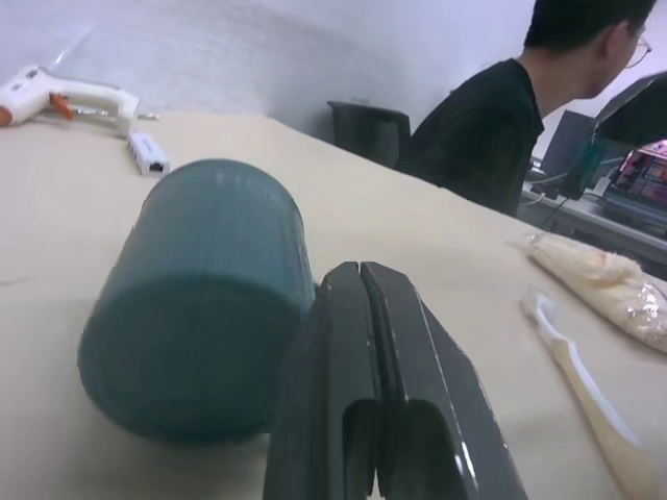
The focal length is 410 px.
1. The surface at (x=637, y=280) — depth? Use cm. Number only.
33.2
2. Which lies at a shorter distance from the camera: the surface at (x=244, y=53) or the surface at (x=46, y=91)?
surface at (x=46, y=91)
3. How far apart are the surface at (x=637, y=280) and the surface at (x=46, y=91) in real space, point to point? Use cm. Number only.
60.7
